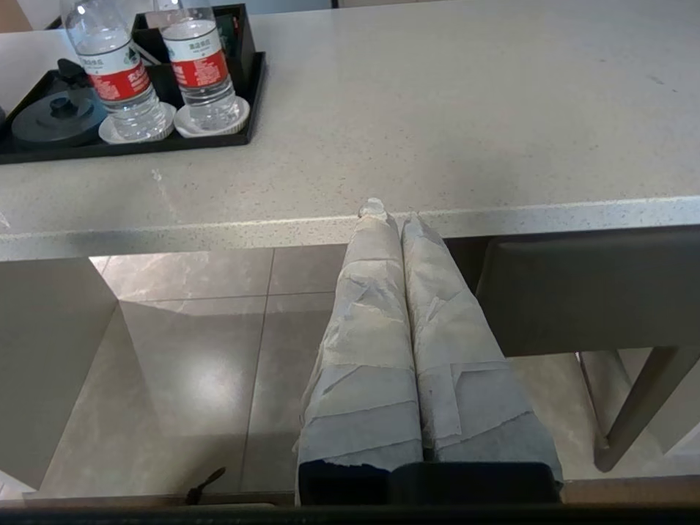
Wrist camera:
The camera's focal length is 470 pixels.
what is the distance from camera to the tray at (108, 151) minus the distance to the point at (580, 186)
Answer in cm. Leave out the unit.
9.4
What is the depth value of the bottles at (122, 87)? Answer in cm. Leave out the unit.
55.9
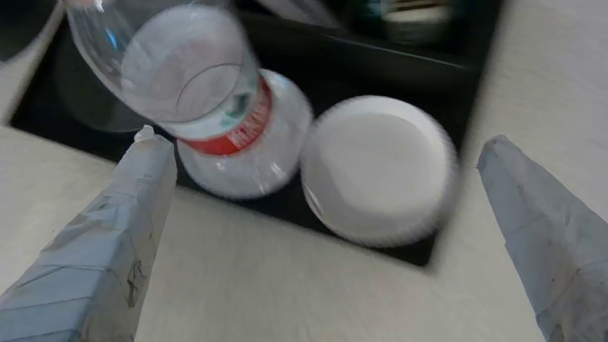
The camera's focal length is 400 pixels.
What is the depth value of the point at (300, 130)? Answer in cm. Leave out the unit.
26.1
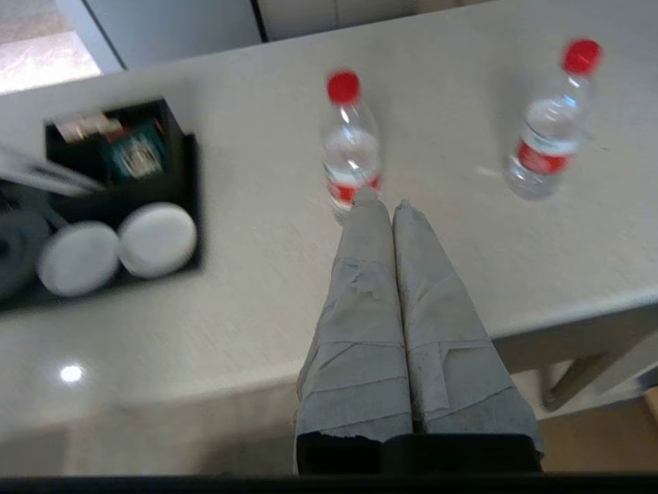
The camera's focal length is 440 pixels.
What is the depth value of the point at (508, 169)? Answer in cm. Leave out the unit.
54.0
